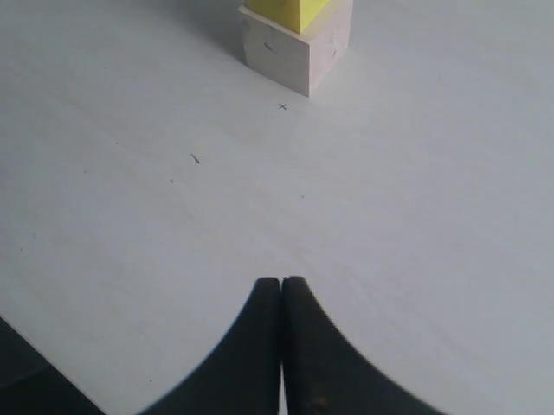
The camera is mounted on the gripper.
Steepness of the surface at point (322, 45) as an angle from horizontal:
89 degrees
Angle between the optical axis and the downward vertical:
22 degrees
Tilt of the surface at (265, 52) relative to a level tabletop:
89 degrees
